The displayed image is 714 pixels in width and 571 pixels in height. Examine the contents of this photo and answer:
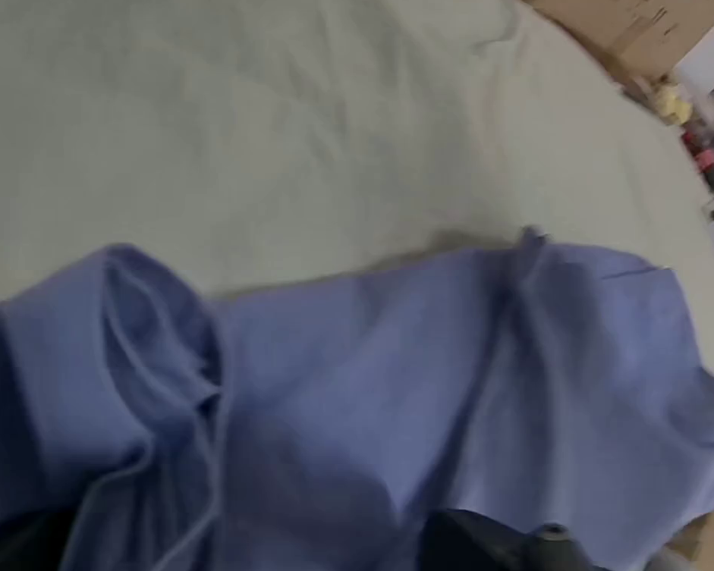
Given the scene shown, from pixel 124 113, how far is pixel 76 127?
0.068 feet

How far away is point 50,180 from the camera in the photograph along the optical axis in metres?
0.123

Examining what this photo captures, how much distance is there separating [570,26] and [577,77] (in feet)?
0.910

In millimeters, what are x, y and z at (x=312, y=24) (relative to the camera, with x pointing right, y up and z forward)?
(-19, 160, 234)

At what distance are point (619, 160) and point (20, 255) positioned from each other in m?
0.468

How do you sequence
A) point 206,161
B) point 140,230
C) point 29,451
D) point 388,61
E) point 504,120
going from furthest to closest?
point 504,120, point 388,61, point 206,161, point 140,230, point 29,451

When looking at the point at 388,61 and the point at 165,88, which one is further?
the point at 388,61

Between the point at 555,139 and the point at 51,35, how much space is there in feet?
1.108

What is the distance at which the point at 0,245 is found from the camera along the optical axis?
4.16 inches

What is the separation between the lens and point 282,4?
23.5 cm

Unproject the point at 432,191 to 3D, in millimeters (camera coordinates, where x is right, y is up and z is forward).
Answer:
(37, 44, 203)

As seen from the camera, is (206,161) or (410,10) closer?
(206,161)

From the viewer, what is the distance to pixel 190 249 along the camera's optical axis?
0.136 m

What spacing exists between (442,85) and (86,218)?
0.225 metres

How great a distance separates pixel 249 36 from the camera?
204 millimetres

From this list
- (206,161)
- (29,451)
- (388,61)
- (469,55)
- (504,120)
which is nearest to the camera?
(29,451)

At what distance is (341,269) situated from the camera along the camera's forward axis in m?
0.159

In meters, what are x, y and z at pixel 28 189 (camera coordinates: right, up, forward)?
(-0.112, 0.037, 0.118)

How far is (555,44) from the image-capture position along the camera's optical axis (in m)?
0.481

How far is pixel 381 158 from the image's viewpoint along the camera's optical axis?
19.7cm

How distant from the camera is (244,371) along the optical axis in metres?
0.121

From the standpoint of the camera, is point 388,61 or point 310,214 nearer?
point 310,214

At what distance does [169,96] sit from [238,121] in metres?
0.033
